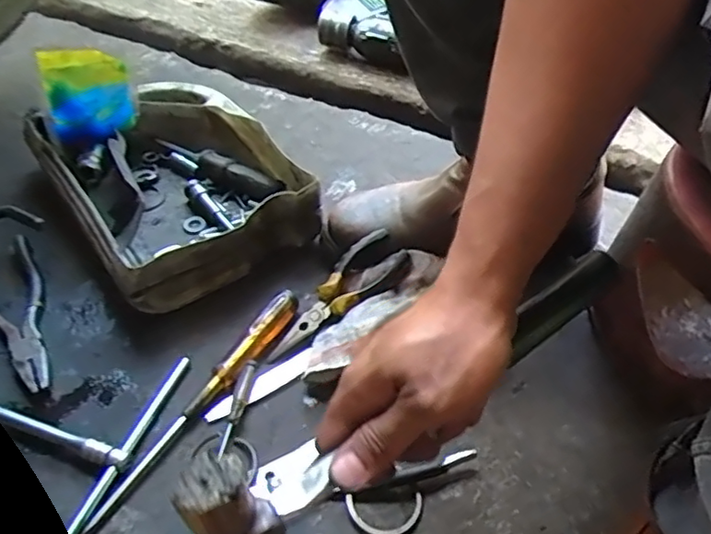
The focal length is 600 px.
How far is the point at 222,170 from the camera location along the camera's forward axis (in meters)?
0.688

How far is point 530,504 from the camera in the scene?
46.0cm

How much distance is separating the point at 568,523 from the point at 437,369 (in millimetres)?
239

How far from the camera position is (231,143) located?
2.342 ft

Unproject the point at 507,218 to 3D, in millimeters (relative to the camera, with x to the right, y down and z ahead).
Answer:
(77, -25, 305)

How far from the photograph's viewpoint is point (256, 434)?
1.634ft

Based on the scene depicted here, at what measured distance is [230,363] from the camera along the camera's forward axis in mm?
521

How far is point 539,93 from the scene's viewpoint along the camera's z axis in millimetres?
298

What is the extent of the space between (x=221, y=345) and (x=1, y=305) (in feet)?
0.742

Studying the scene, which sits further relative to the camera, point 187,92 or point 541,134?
point 187,92

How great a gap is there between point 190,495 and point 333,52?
817 millimetres

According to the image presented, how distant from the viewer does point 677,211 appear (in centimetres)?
44.2

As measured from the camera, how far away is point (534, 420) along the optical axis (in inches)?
20.23

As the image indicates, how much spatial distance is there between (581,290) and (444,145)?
0.393 metres

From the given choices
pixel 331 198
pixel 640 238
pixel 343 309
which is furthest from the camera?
pixel 331 198

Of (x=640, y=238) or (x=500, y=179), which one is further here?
(x=640, y=238)

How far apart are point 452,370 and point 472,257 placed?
0.194ft

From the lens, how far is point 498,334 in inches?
12.03

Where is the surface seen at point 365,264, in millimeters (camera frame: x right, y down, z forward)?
(9, -2, 568)

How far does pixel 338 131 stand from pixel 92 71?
299 mm

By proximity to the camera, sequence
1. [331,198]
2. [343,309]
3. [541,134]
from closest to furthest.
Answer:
[541,134]
[343,309]
[331,198]

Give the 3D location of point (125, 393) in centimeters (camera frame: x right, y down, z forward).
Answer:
(-19.8, 10.9, 52.0)

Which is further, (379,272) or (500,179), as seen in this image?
(379,272)
